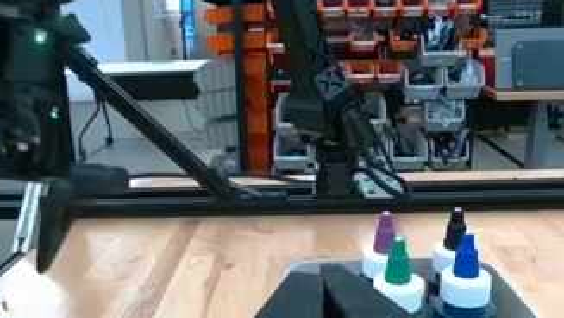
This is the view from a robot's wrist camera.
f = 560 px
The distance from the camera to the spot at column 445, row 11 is 83.1 inches.
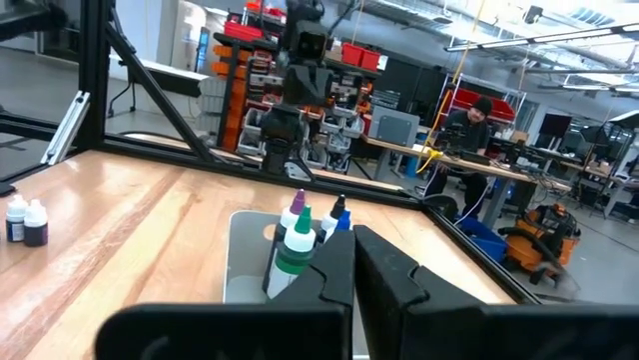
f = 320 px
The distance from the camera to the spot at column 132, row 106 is 135.1 inches.
